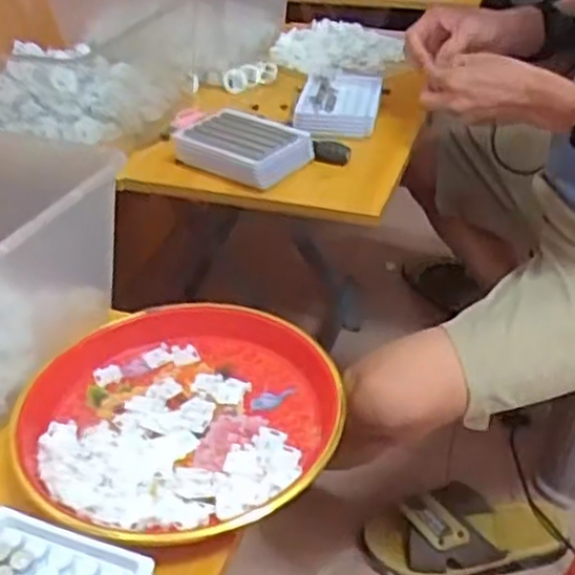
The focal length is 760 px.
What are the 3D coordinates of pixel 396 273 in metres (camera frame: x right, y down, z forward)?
(0.208, -0.027, 1.451)

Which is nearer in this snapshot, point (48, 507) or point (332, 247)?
point (48, 507)

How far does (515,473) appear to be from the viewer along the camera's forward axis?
1.10 meters

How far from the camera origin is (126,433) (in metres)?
0.52

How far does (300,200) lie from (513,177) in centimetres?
40.3

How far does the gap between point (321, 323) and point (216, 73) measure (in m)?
0.57

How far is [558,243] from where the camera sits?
0.89 metres

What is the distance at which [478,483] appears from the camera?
111.1 centimetres

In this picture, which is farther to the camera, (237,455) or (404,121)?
(404,121)

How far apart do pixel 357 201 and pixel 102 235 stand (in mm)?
290

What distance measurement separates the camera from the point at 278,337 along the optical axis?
1.938 feet

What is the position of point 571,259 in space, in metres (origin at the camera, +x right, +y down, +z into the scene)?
(0.326, -0.032, 0.870)

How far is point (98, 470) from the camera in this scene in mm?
497

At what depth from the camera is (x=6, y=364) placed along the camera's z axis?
57.8cm

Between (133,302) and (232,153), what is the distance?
1.980 feet

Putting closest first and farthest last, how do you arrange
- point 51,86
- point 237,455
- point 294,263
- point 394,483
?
point 237,455, point 51,86, point 394,483, point 294,263

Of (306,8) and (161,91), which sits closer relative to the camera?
(161,91)

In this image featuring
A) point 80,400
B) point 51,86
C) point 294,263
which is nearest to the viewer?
point 80,400

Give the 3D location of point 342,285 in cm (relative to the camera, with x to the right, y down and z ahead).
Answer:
(10.2, -0.3, 140.4)

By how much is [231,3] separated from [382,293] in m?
0.63

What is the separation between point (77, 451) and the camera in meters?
0.51

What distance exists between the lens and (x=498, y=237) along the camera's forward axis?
1148mm

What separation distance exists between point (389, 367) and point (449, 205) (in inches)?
22.61
